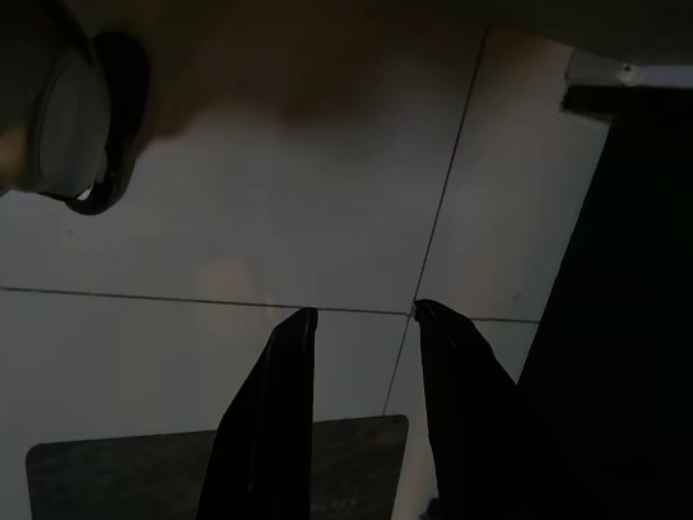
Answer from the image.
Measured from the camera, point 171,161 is 545 mm away.
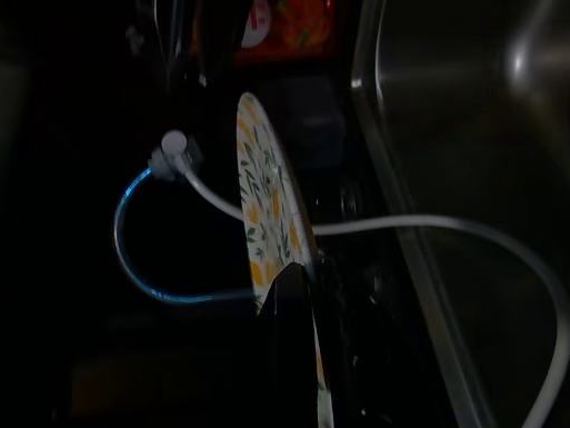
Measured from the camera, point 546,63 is 509 mm away.
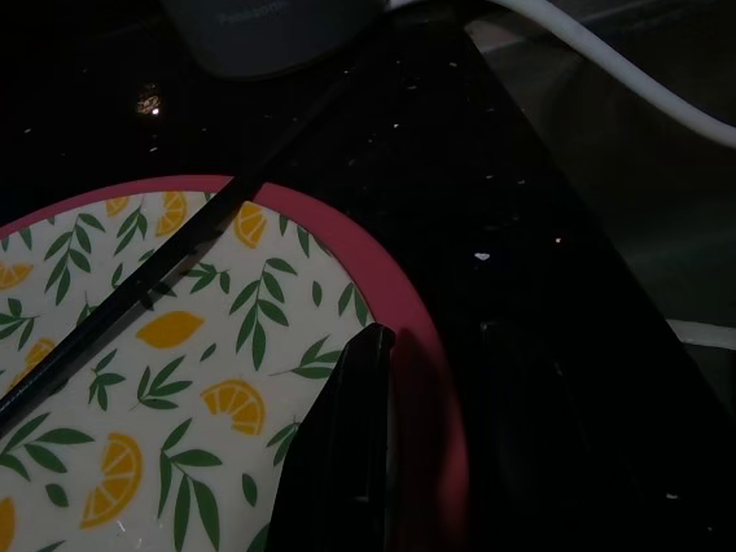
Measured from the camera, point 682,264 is 381 mm away.
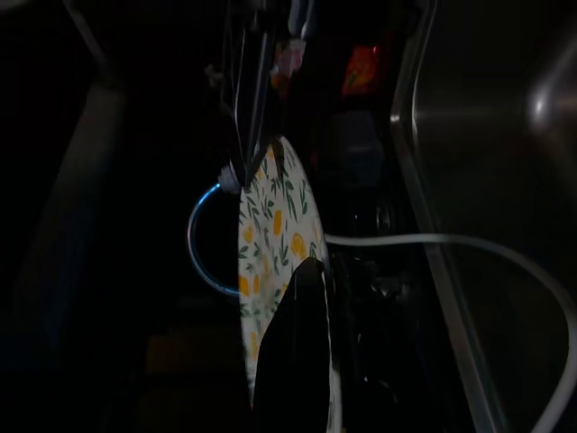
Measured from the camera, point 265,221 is 192 mm away.
